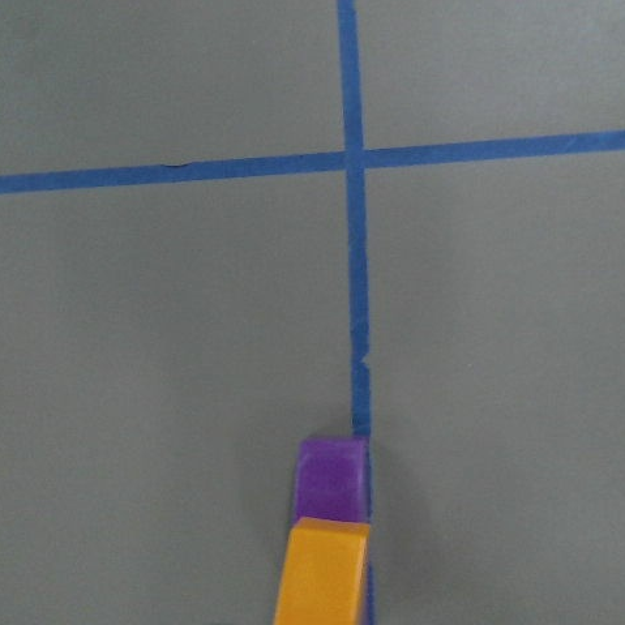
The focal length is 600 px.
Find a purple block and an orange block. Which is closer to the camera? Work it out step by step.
Purple block: at (330, 487), depth ≈ 27.0 cm
Orange block: at (324, 572), depth ≈ 23.7 cm
Compare the depths: 23.7 < 27.0
Answer: orange block
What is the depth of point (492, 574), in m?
0.29
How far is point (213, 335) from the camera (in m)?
0.31
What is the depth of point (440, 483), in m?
0.30
